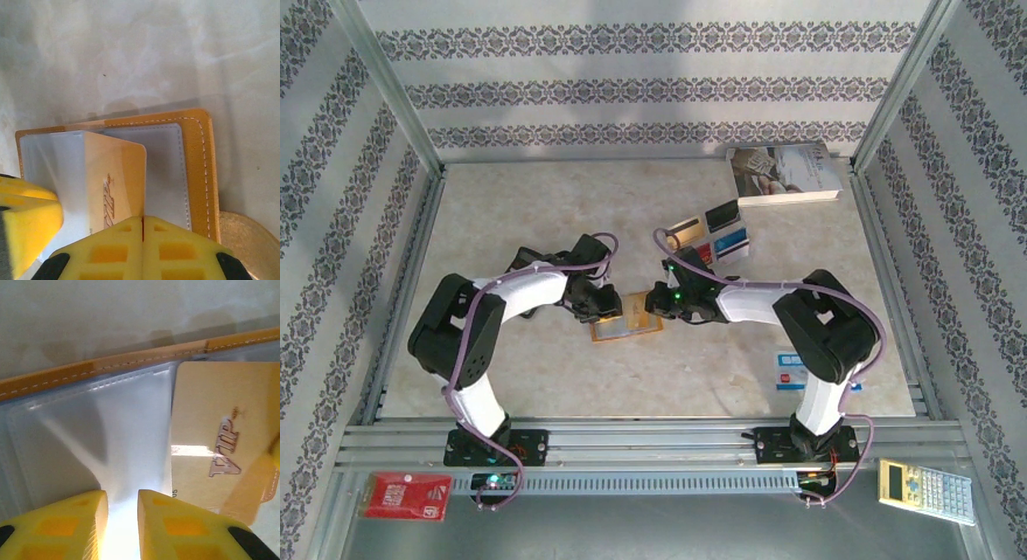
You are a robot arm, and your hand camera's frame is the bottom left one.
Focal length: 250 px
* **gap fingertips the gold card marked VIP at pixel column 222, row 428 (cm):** 5
